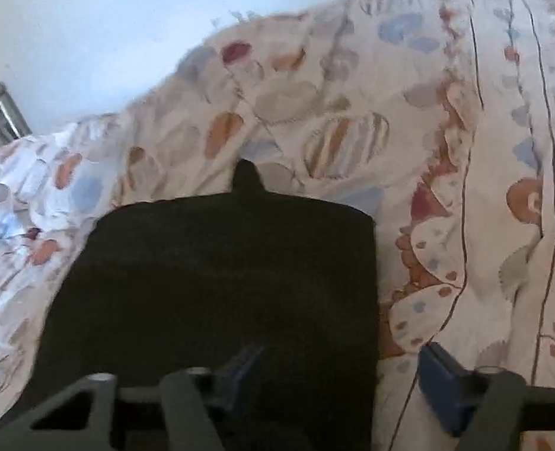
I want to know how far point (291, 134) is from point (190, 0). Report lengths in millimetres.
1154 millimetres or so.

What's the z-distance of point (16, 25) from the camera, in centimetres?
Estimated at 148.0 centimetres.

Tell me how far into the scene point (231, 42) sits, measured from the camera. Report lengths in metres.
Maybe 0.585 metres.

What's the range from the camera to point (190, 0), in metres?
It's 1.302 metres away.

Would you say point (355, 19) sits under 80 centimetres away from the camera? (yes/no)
Yes.

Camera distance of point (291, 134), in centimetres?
The depth is 40.6 centimetres.

